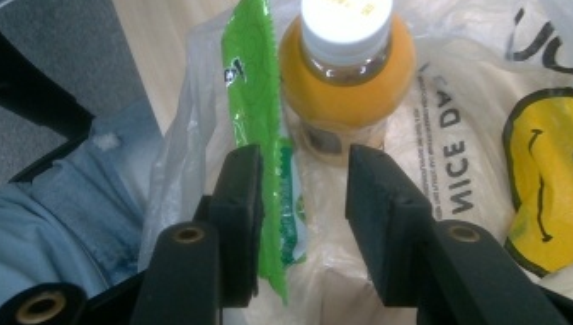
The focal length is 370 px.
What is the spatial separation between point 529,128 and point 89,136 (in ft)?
1.295

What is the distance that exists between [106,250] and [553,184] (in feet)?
1.124

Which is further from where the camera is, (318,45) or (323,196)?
(323,196)

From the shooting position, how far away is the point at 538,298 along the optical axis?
0.056 meters

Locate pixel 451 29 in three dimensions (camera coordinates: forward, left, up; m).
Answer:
(0.210, -0.094, 0.075)

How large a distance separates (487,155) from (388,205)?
8.65 inches

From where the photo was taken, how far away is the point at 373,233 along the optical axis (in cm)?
8.4

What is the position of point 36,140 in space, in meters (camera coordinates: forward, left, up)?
(1.028, 0.719, 0.063)

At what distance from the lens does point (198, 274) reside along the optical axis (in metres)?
0.059

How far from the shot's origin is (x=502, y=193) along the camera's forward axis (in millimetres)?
255

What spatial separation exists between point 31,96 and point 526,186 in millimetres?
482

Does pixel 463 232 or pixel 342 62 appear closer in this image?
pixel 463 232

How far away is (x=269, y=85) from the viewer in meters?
0.134

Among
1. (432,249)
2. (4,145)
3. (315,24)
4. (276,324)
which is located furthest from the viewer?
(4,145)

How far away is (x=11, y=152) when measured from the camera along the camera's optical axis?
1032 millimetres

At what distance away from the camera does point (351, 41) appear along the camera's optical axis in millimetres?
115

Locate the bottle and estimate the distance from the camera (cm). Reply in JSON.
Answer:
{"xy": [346, 72], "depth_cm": 13.4}

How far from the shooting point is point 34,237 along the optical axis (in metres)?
0.316
